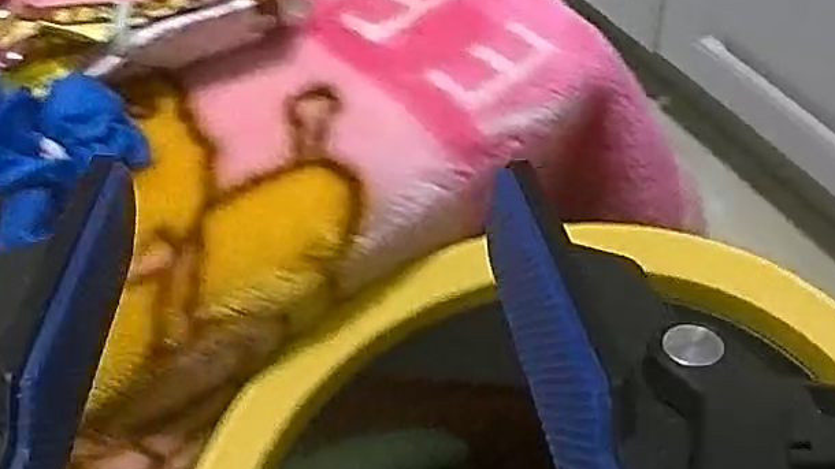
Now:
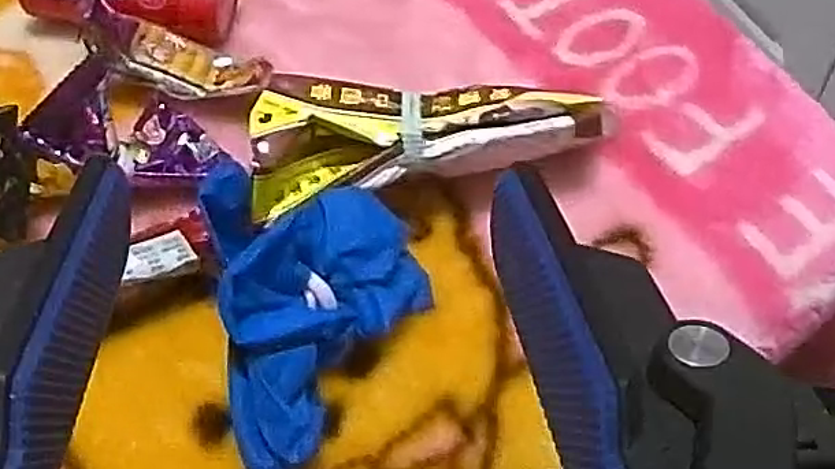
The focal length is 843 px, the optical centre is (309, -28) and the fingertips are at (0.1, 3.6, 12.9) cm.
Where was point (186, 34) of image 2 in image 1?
out of view
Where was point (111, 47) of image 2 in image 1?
out of view
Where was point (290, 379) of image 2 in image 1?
[29, 216]
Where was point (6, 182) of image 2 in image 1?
out of view
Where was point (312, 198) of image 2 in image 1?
[49, 87]
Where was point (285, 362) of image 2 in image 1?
[22, 203]
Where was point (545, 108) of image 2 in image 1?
out of view
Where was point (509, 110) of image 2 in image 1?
[200, 1]
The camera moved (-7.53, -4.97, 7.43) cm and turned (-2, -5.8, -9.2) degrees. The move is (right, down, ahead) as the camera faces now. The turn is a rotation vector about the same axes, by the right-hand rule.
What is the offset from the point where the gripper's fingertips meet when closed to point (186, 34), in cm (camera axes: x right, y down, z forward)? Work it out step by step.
In image 1: out of view, so can't triangulate
Depth ≈ 33.4 cm
Right of the camera = (x - centre x) × depth / focal length = (186 - 309) × 33.4 / 843 = -4.9 cm
Down from the camera = (y - centre y) × depth / focal length = (34 - (-28)) × 33.4 / 843 = 2.5 cm
From the fingertips = (right, down, depth) - fingertips = (-4.9, 2.5, 33.4) - (0.1, 3.6, 12.9) = (-5.0, -1.1, 20.5) cm
Between the fingers? no
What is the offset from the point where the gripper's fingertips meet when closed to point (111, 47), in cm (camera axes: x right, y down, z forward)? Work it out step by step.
In image 1: out of view, so can't triangulate
Depth ≈ 31.1 cm
Right of the camera ≈ -7.5 cm
Down from the camera ≈ 2.8 cm
From the fingertips = (right, down, depth) - fingertips = (-7.5, 2.8, 31.1) - (0.1, 3.6, 12.9) = (-7.6, -0.8, 18.2) cm
Between the fingers? no
